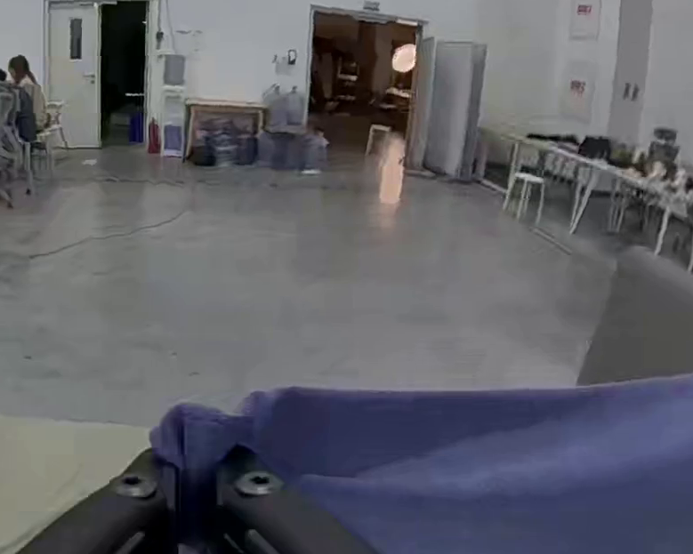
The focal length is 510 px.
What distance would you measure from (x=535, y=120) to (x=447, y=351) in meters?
6.361

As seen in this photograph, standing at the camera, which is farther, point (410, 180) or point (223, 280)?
point (410, 180)

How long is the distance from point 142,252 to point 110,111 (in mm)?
4445

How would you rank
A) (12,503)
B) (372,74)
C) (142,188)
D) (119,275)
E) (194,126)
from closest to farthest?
(12,503) < (119,275) < (142,188) < (194,126) < (372,74)

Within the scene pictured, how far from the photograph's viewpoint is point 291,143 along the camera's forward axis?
592.6cm

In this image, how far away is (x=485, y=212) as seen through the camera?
5452 mm

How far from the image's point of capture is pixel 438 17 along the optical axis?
21.810ft

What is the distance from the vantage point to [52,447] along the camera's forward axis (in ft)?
3.117

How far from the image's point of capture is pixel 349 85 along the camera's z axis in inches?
297.40

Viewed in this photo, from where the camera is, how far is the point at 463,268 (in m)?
3.889

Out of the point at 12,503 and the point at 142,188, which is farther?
the point at 142,188

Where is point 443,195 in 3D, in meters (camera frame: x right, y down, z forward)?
(1.164, -0.929, 5.945)

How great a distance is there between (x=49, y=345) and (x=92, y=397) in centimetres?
46.2

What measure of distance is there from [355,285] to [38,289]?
195.9 centimetres

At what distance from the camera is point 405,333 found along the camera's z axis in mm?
2822

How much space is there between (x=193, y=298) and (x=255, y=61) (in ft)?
14.623

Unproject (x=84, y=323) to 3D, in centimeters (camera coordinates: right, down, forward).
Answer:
(-129.2, 25.5, 228.7)

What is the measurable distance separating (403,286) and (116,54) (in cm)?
518.1

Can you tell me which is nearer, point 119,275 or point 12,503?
point 12,503

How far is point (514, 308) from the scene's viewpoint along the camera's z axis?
10.948 feet

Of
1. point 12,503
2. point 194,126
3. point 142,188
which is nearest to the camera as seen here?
point 12,503

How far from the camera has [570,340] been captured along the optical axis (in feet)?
9.973

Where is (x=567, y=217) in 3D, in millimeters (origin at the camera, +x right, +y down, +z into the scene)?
(2663, -634, 5799)
